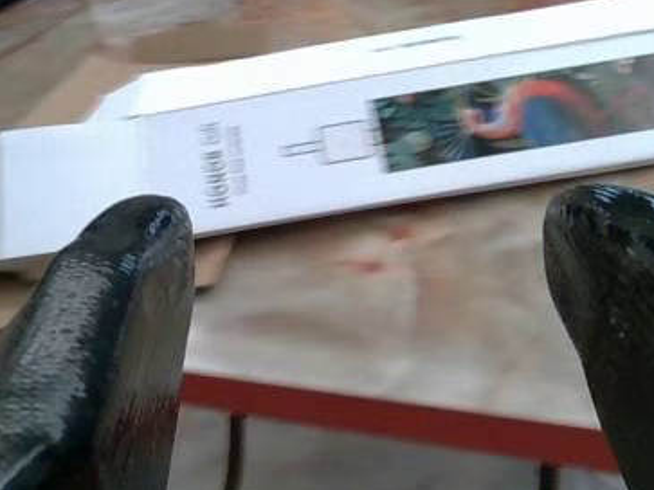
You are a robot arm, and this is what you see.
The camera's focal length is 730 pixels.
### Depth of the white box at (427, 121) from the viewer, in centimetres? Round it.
27 centimetres

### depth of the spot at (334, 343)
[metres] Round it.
0.23 metres

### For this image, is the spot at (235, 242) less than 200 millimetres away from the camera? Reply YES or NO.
NO

